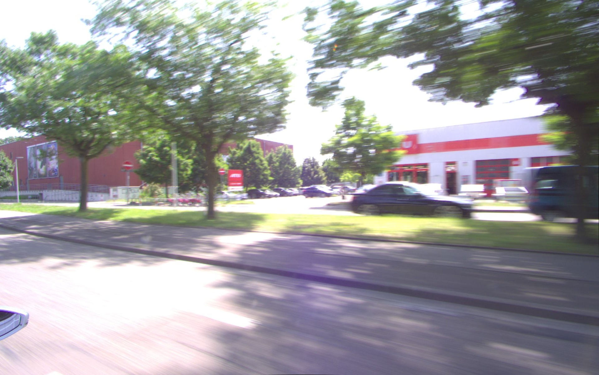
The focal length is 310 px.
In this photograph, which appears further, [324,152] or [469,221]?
[324,152]

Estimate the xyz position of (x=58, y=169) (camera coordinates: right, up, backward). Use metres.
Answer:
(-43.98, 4.18, -55.87)

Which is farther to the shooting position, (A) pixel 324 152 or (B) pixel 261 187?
(B) pixel 261 187

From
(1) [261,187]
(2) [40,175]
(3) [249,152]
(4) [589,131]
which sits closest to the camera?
(4) [589,131]

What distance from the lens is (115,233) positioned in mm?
10802

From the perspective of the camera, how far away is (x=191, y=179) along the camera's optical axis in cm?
4098

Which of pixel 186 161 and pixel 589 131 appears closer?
pixel 589 131

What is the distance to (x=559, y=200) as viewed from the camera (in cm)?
911

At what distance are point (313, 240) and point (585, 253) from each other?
563 centimetres

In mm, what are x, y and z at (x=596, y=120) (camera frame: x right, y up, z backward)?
(6450, 1510, -6659)

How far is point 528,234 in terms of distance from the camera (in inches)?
292

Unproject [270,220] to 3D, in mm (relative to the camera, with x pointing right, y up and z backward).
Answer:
(-1214, -1077, -12479)

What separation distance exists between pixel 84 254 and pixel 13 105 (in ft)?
42.2

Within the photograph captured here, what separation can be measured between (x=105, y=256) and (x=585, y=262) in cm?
1010

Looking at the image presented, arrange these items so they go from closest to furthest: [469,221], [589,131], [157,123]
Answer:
[589,131] → [469,221] → [157,123]

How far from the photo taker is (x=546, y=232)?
25.1 ft

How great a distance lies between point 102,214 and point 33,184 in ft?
205

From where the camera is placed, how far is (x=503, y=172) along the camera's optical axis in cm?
2903

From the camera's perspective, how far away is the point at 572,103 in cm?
700

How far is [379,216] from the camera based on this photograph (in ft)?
38.3

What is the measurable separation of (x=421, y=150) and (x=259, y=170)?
1025 inches

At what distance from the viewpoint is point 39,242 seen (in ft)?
32.7

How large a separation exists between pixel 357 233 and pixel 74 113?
16075 mm
